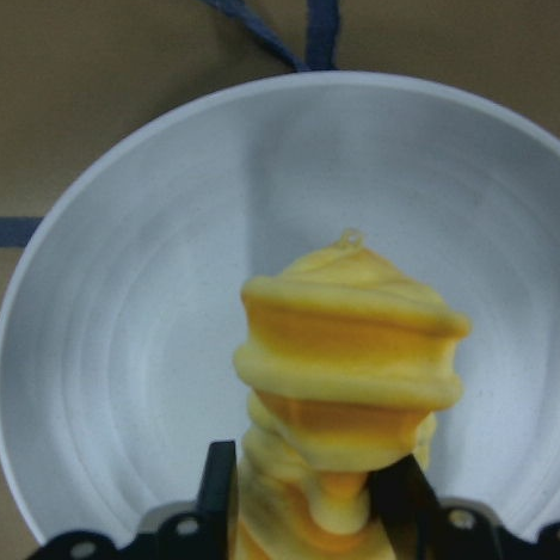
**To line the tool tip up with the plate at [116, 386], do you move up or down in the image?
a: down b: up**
b

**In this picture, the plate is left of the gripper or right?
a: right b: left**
b

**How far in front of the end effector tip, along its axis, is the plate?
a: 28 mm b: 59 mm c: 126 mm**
a

